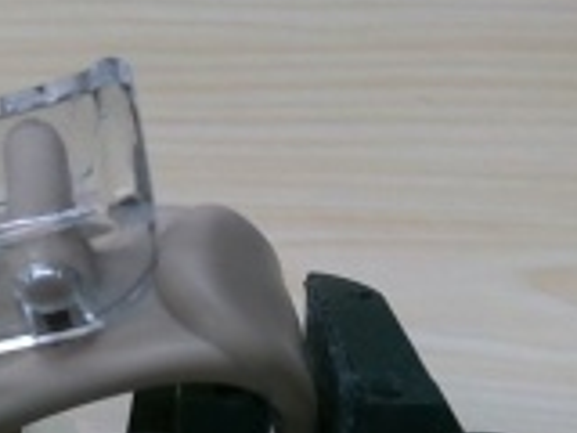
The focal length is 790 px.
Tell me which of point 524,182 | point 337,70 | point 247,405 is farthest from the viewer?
point 337,70

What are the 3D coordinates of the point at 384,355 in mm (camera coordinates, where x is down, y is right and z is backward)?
(15, 10, -83)

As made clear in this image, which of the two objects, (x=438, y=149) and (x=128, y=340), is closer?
(x=128, y=340)

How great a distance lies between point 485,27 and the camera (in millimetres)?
279

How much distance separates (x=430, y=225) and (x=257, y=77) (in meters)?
0.08

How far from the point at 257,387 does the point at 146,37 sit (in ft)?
0.71

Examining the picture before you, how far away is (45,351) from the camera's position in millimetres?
77

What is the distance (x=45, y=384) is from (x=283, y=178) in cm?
15.9

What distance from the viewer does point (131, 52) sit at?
0.880 feet

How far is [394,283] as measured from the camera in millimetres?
208

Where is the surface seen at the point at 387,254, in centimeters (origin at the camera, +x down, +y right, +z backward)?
(1.1, 2.6, -21.4)

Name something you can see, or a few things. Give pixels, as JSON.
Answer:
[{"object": "clear clasp", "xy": [27, 207]}]

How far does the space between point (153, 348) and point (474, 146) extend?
0.594 feet

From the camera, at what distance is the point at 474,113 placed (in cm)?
25.1

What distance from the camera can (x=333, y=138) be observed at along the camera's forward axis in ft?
0.80

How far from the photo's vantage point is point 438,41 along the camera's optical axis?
0.27 metres

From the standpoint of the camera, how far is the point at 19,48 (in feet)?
0.88
